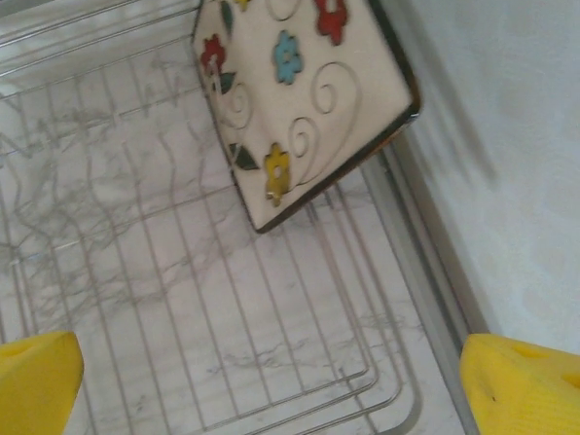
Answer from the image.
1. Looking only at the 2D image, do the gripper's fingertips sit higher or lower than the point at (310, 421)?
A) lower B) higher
B) higher
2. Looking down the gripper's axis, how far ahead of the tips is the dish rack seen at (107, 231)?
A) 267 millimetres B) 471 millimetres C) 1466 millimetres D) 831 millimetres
A) 267 millimetres
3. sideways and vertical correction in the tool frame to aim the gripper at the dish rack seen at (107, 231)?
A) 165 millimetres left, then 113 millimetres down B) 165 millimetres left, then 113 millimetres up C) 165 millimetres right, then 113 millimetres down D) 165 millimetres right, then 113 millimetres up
A) 165 millimetres left, then 113 millimetres down
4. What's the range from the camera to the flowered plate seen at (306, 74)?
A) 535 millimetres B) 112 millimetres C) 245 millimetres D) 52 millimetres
C) 245 millimetres
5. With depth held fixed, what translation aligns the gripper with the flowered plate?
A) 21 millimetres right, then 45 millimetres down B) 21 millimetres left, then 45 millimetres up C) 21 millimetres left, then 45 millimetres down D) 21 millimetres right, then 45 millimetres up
D) 21 millimetres right, then 45 millimetres up
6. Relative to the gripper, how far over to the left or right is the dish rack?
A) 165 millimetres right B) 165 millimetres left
B) 165 millimetres left
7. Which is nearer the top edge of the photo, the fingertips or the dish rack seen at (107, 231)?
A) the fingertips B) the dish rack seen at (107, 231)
B) the dish rack seen at (107, 231)
